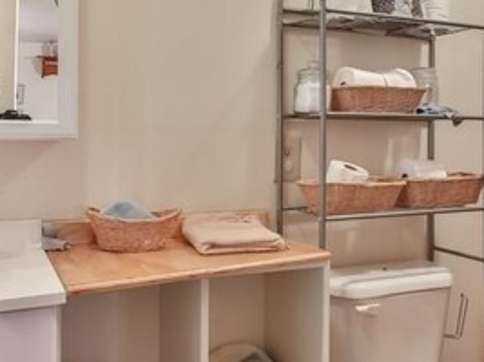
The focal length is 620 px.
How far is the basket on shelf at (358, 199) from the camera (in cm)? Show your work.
Endpoints: (299, 190), (405, 188)
Physical size ≈ 29.7 cm
Size in the image = √((405 - 299)² + (190 - 188)²) = 106 px
Distance = focal length × physical size / size in the image = 620 × 29.7 / 106 = 173.7 cm
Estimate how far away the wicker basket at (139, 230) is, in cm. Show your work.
Endpoints: (86, 218), (181, 220)
Physical size ≈ 23.4 cm
Size in the image = √((181 - 86)² + (220 - 218)²) = 95 px
Distance = focal length × physical size / size in the image = 620 × 23.4 / 95 = 152.7 cm
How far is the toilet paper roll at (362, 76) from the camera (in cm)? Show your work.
Endpoints: (332, 78), (385, 78)
Physical size ≈ 15.2 cm
Size in the image = 385 - 332 = 53 px
Distance = focal length × physical size / size in the image = 620 × 15.2 / 53 = 177.8 cm
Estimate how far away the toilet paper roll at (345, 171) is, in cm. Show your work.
Endpoints: (326, 171), (369, 172)
Physical size ≈ 12.0 cm
Size in the image = √((369 - 326)² + (172 - 171)²) = 43 px
Distance = focal length × physical size / size in the image = 620 × 12.0 / 43 = 173.0 cm
